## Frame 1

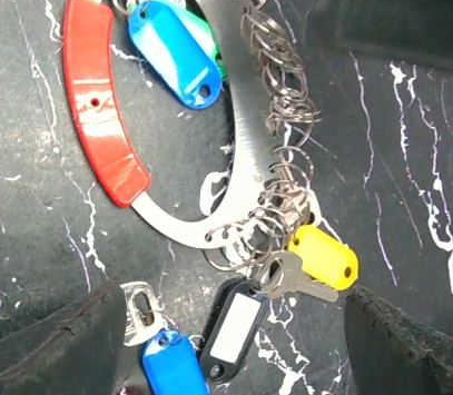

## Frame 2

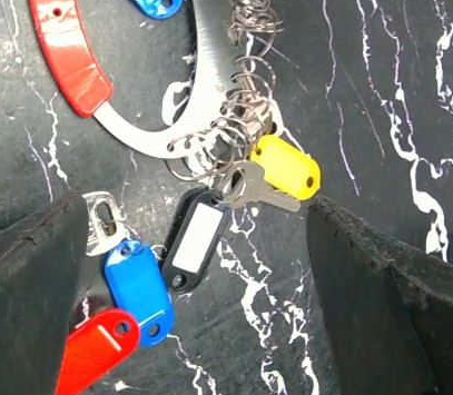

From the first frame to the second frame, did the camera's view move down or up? down
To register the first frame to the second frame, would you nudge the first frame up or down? up
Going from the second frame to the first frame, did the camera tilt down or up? up
